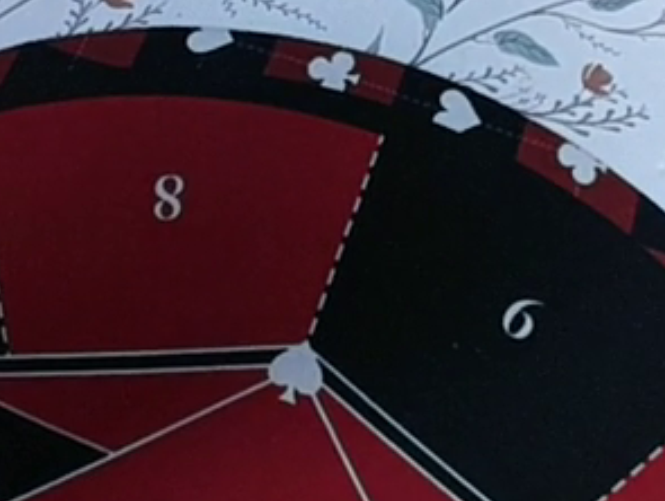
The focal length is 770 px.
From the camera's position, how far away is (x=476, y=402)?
8.41 inches

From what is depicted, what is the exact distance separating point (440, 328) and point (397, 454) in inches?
1.51

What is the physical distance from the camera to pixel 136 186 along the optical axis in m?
0.228

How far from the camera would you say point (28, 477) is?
20.7cm

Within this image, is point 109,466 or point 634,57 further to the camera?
point 634,57

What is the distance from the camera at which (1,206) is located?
226 millimetres

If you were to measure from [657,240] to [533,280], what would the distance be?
4.4 cm

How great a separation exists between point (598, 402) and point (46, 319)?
16.5cm

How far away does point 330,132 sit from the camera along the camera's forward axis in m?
0.233

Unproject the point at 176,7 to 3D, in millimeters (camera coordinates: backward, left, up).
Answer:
(-246, 53, 80)

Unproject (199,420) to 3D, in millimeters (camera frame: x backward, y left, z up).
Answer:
(-212, 38, -48)

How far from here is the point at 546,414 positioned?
213mm

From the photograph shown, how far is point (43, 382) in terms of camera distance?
21.4cm

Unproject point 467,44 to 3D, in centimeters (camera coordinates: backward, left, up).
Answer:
(-24.4, -4.4, 6.8)

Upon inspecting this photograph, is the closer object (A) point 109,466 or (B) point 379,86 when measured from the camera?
(A) point 109,466

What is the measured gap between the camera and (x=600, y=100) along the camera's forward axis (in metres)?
0.240

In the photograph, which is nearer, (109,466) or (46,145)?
(109,466)

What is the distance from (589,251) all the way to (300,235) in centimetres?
8.7

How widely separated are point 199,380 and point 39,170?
0.083m

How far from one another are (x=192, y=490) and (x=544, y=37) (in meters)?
0.182

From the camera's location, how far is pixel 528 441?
0.211m
